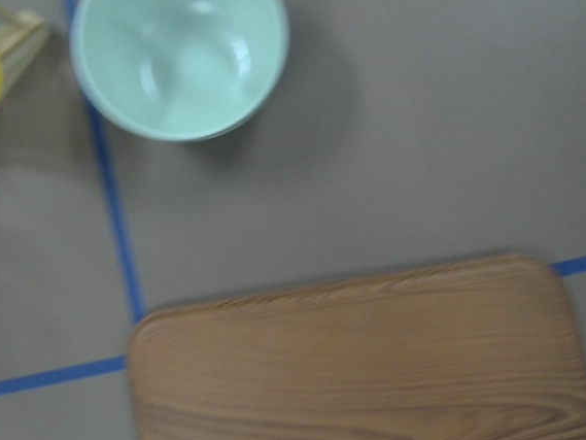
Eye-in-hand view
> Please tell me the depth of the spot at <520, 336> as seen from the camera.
about 31.1 centimetres
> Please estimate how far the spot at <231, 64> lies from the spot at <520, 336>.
about 27.0 centimetres
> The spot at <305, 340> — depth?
about 32.7 centimetres
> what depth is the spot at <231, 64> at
about 34.6 centimetres
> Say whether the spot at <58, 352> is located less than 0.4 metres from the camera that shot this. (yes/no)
yes
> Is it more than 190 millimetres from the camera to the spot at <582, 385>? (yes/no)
yes
